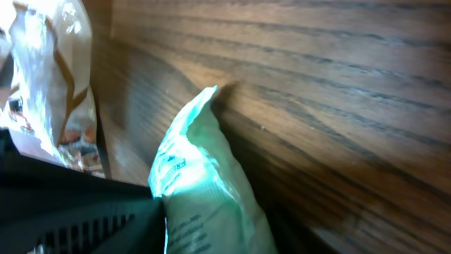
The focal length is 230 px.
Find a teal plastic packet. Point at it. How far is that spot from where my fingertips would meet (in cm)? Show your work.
Where the fingertips would meet: pixel (223, 210), depth ≈ 9.5 cm
Teal plastic packet: pixel (216, 224), depth ≈ 7.4 cm
Forward = object depth − fingertip depth = 7.4 − 9.5 = -2.1 cm
Right of the fingertips ≈ -0.2 cm
Down from the fingertips ≈ -0.3 cm
Total distance = √(forward² + right² + down²) = √((-2.1)² + (-0.2)² + (-0.3)²) = 2.1 cm
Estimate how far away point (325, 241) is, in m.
0.085
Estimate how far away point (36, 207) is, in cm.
8.9
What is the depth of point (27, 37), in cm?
14.7
